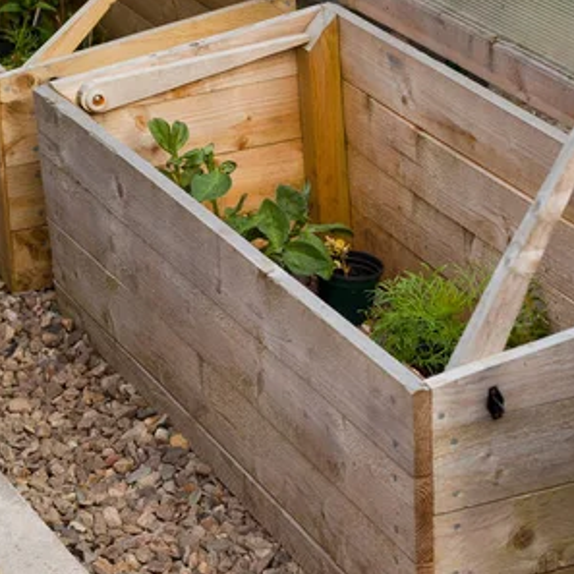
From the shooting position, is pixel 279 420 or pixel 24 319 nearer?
pixel 279 420

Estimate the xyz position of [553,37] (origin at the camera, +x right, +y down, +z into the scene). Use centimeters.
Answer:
(57, -54, 418)

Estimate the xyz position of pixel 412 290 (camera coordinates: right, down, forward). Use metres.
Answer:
(0.27, 0.01, 4.12)

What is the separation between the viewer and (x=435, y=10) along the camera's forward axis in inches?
178

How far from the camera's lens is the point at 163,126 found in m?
4.38

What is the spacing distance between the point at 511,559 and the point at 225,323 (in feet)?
2.76

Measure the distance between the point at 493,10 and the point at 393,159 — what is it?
432 mm

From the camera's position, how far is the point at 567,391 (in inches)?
127

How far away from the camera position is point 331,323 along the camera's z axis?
11.2ft

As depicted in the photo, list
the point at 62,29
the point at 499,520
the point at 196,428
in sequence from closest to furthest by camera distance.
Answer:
the point at 499,520, the point at 196,428, the point at 62,29

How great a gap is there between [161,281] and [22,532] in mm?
632

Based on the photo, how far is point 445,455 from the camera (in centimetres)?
317

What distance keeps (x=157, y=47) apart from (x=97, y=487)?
1292 mm

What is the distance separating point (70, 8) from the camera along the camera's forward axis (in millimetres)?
6160

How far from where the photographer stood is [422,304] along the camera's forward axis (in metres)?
4.04

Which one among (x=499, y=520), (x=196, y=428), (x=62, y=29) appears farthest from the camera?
(x=62, y=29)

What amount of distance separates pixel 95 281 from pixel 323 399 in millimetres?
1157

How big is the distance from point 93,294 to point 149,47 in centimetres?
72

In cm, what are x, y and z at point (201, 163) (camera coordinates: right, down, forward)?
(-19, -28, 446)

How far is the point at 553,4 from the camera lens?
4.18m

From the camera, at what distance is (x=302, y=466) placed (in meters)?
3.65

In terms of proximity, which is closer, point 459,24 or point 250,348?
point 250,348
